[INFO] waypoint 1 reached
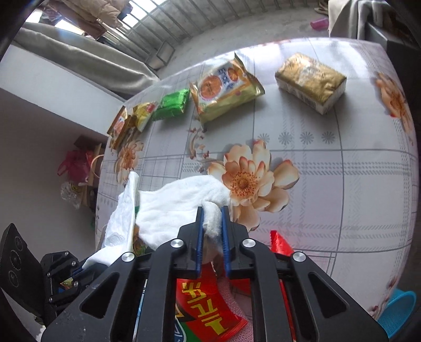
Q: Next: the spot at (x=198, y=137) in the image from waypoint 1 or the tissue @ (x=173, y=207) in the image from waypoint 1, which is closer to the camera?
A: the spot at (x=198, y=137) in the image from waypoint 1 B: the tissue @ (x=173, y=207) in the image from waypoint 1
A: B
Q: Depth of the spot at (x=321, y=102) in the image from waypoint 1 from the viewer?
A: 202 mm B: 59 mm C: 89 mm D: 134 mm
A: D
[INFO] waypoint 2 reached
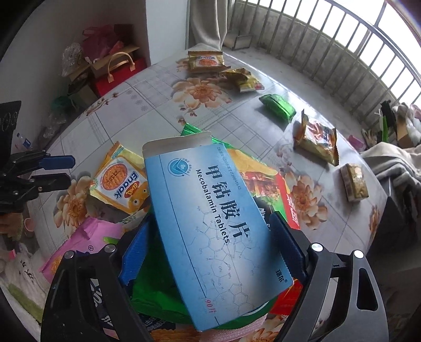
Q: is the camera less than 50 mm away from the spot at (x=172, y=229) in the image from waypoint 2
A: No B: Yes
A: A
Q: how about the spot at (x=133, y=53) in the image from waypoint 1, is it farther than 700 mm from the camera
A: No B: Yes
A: B
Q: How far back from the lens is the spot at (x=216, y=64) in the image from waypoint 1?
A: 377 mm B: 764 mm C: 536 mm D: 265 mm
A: D
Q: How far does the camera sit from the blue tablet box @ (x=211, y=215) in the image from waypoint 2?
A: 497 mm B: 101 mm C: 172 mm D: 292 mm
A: B
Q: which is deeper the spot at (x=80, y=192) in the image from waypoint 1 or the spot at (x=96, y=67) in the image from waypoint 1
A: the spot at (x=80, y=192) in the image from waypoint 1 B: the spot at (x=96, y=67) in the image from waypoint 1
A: A
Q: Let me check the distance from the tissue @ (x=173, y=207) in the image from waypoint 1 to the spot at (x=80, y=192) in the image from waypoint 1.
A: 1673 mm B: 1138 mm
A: B
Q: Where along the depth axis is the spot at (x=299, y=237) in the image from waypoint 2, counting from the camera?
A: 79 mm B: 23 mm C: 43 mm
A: A
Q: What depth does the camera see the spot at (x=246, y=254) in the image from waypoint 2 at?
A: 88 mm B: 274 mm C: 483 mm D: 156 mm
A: A
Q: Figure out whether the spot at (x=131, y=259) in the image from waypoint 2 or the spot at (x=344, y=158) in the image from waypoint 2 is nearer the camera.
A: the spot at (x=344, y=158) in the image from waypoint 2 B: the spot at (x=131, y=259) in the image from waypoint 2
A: B
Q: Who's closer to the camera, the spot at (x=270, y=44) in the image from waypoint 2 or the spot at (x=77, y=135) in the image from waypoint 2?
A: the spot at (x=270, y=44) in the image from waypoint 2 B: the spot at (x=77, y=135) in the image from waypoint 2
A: B
